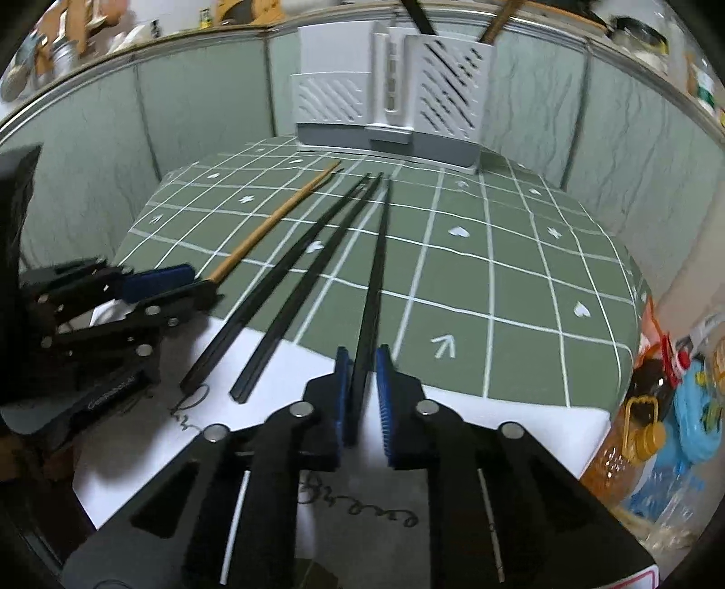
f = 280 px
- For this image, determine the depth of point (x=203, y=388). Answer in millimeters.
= 115
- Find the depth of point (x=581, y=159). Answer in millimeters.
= 403
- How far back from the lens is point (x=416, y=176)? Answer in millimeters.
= 274
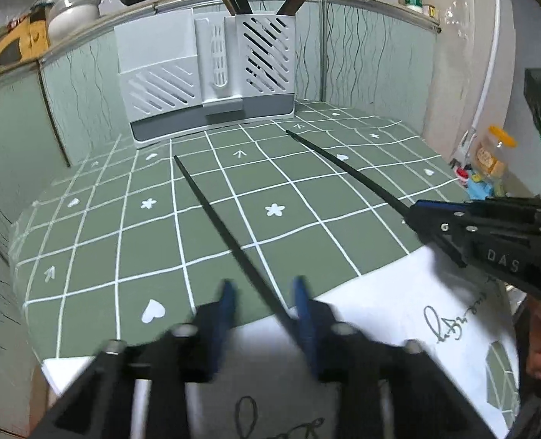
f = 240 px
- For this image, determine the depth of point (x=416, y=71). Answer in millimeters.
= 565
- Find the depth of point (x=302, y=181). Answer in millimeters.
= 202
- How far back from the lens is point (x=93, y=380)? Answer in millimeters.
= 46
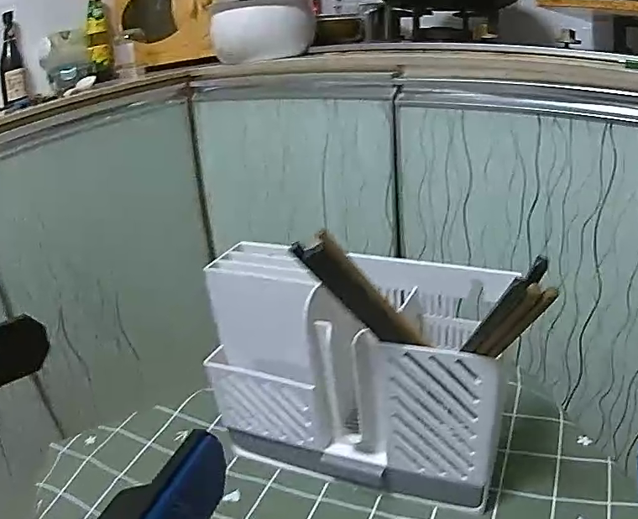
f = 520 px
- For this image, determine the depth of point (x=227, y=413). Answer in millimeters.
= 439
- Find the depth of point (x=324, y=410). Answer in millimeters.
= 392
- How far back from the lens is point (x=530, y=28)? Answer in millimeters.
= 1016
